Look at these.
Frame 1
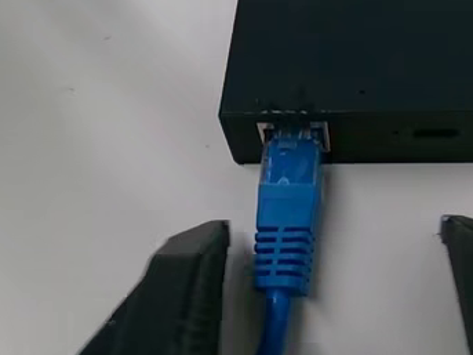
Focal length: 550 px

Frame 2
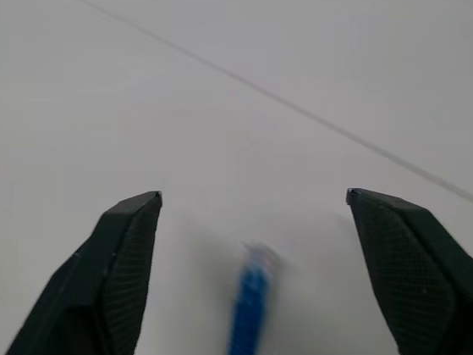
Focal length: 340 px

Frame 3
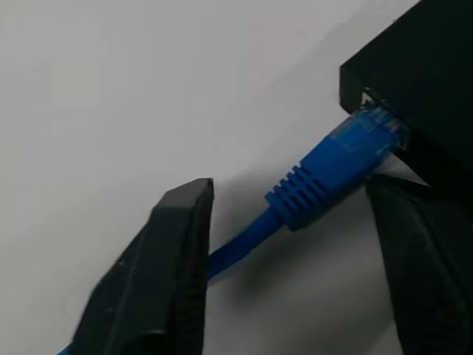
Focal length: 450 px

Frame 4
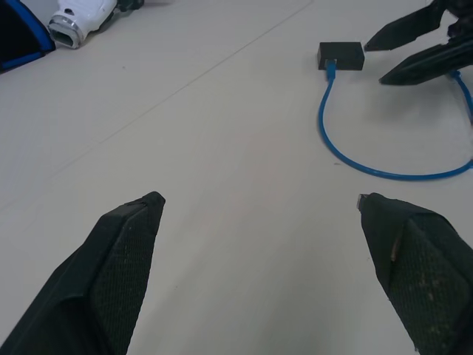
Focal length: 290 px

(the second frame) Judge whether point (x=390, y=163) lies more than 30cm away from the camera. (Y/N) N
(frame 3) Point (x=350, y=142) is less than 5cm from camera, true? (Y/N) N
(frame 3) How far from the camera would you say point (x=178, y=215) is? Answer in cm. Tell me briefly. The scene depth at point (x=178, y=215) is 7.8cm.
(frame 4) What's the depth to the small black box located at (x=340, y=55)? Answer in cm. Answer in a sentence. Looking through the camera, the small black box located at (x=340, y=55) is about 33.5cm away.
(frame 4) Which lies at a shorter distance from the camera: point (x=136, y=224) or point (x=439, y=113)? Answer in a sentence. Of point (x=136, y=224) and point (x=439, y=113), the camera is closer to point (x=136, y=224).
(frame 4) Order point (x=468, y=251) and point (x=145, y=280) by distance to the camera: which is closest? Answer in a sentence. Of point (x=468, y=251) and point (x=145, y=280), the camera is closer to point (x=468, y=251).
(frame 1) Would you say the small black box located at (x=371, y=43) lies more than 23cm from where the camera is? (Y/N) N
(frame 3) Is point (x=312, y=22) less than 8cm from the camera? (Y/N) N
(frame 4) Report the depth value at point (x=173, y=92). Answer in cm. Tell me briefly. The camera is separated from point (x=173, y=92) by 35.1cm.
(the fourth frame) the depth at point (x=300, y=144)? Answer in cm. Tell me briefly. Looking through the camera, point (x=300, y=144) is about 27.2cm away.
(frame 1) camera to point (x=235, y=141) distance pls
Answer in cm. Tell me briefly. Point (x=235, y=141) sits 10.9cm from the camera.
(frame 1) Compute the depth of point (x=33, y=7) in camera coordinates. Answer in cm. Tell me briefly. Point (x=33, y=7) sits 15.7cm from the camera.
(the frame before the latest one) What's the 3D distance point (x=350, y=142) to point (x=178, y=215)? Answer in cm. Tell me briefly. The Euclidean distance from point (x=350, y=142) to point (x=178, y=215) measures 3.9cm.
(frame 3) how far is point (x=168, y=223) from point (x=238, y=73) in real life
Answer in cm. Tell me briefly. From point (x=238, y=73) to point (x=168, y=223) it is 6.2cm.
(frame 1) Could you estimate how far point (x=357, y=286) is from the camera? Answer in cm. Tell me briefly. The z-distance from the camera to point (x=357, y=286) is 9.9cm.
